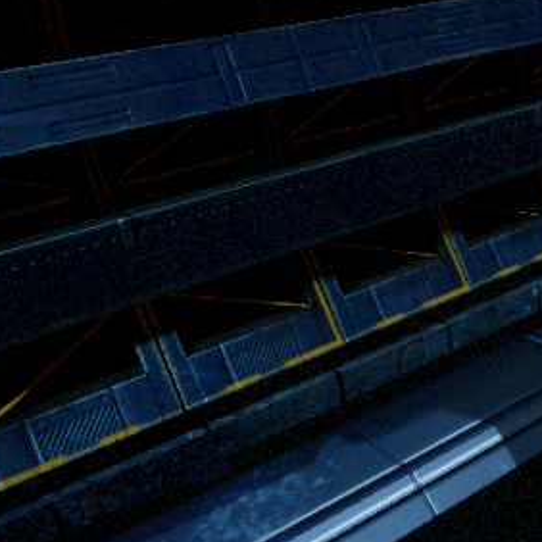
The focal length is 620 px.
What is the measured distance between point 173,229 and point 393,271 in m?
0.75

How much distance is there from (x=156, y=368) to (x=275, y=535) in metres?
0.53

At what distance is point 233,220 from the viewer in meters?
1.61

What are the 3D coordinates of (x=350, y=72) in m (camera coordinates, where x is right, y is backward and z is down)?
(0.23, -1.68, -0.53)

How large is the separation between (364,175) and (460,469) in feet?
2.81

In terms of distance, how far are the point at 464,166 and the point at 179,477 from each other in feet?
4.09

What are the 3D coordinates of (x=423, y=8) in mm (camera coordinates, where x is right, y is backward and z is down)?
(453, -1792, -752)

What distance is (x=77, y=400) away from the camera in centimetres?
158

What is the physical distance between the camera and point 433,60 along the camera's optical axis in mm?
1775

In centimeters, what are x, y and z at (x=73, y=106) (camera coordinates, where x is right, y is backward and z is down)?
(-42, -145, -35)

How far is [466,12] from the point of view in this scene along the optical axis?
6.04ft

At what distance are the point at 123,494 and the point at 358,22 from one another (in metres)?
1.41

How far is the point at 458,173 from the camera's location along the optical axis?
1882 millimetres

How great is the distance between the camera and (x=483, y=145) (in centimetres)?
190

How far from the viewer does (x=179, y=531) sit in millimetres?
1573

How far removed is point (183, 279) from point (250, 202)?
10.3 inches

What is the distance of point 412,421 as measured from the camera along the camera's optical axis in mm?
1778

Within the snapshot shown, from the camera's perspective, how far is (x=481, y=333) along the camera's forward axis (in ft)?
6.66
